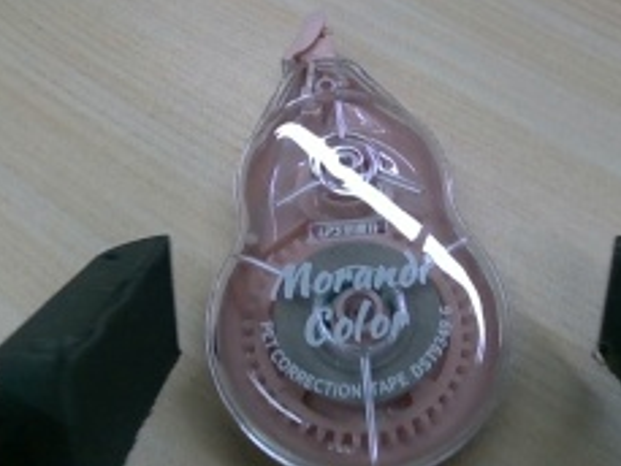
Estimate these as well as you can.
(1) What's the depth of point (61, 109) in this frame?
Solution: approximately 5.4 inches
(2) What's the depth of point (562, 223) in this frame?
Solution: approximately 4.7 inches
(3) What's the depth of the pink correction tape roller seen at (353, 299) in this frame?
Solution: approximately 4.0 inches
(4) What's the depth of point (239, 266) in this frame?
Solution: approximately 4.3 inches
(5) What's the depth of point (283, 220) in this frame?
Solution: approximately 4.4 inches
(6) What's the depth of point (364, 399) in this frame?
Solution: approximately 3.8 inches
